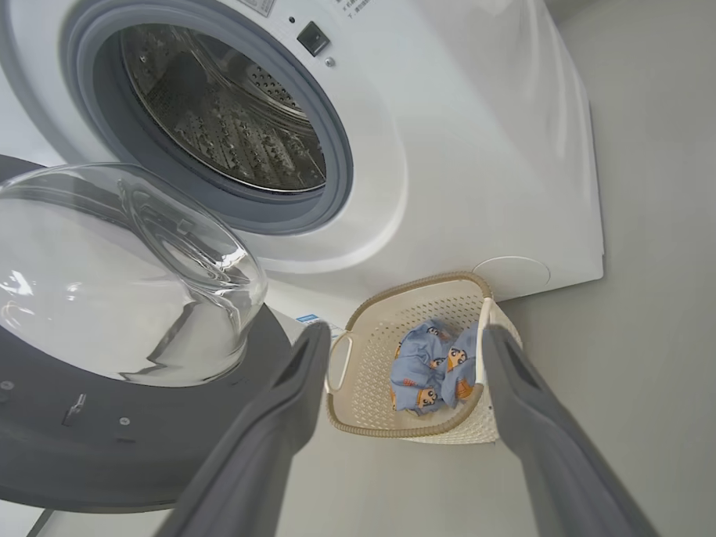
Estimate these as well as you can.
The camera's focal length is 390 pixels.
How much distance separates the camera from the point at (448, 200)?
Around 45.2 cm.
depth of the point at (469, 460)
Around 52.7 cm.
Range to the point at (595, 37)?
Around 83.1 cm.
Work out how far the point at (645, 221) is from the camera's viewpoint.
Around 52.5 cm.
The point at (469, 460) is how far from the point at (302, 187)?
Around 50.9 cm.
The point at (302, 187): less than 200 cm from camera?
Yep.
